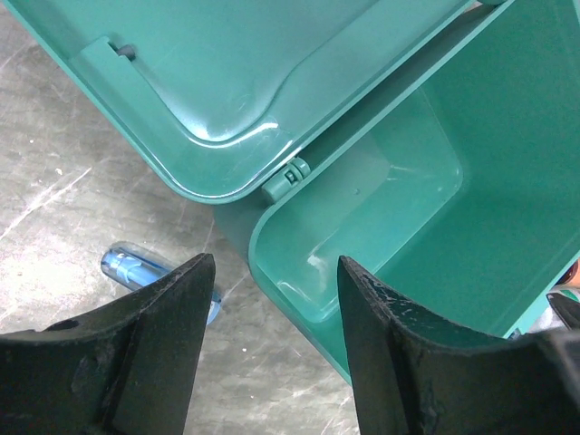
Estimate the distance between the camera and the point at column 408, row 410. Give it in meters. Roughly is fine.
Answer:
0.06 m
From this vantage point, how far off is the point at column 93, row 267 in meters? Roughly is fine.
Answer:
0.23 m
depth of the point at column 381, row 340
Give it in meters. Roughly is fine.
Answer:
0.07 m
